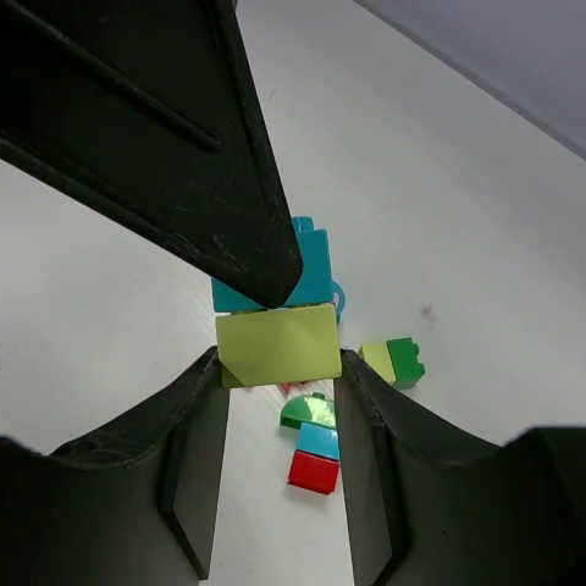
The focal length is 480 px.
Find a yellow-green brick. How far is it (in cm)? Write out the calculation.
Pixel: (275, 347)
Edges: (219, 352), (337, 340)
Size in pixels = sqrt((337 - 219)**2 + (352 - 340)**2) = 119 px
Actual size ~ 3.1 cm
Depth = focal length * actual size / size in pixels = 480 * 3.1 / 119 = 12.5 cm
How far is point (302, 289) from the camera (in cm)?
12.4
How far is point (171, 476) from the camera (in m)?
0.077
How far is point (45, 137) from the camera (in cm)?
9.3
